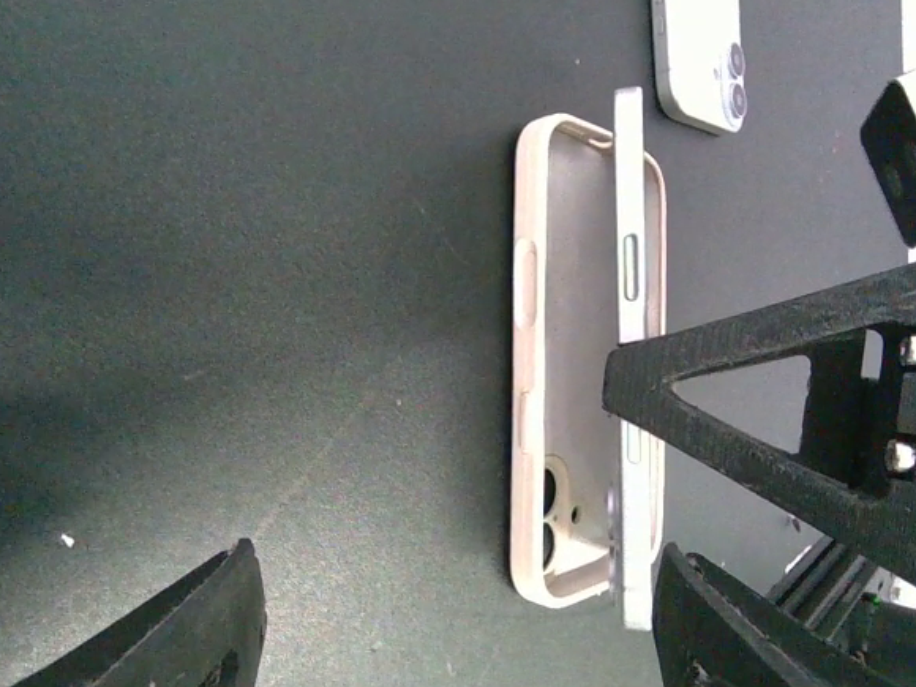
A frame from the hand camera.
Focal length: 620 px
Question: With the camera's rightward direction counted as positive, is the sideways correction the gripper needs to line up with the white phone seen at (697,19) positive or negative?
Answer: Positive.

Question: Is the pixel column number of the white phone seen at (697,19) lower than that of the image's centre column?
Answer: No.

